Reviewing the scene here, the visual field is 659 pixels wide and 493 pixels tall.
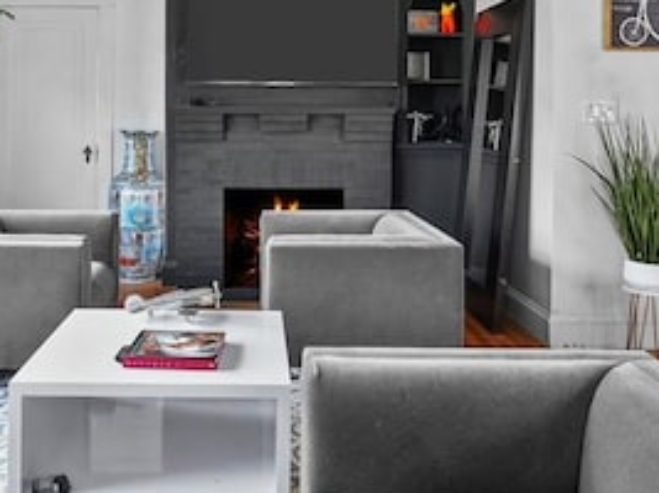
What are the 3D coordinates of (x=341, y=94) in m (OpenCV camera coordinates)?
(0.08, -1.08, 5.70)

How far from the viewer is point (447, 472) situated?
1.75 metres

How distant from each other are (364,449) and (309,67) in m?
4.17

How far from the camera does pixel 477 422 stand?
173 cm

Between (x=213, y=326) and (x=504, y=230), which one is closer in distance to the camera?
(x=213, y=326)

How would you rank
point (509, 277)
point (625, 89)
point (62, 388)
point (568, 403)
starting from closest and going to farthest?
point (568, 403), point (62, 388), point (625, 89), point (509, 277)

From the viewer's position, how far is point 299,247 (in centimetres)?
359

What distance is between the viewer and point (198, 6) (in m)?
5.45

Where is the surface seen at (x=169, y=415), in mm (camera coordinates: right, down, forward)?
(-553, 565, 2835)

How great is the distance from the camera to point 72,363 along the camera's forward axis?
2492 millimetres

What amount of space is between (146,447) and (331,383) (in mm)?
1101

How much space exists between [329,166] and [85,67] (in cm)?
196

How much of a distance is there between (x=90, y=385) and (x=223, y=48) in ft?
12.0

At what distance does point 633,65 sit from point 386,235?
1646mm

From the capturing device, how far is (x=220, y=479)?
2.44m

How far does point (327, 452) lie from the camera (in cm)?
173

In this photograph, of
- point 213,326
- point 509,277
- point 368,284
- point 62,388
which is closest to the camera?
point 62,388

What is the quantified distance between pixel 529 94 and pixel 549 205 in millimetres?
682

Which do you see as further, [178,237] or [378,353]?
[178,237]

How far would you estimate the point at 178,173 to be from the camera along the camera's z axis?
5.66 meters

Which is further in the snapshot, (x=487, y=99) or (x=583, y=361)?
(x=487, y=99)

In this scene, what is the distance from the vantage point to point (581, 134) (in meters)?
4.38

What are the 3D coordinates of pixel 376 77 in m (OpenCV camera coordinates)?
(0.32, -1.18, 5.60)
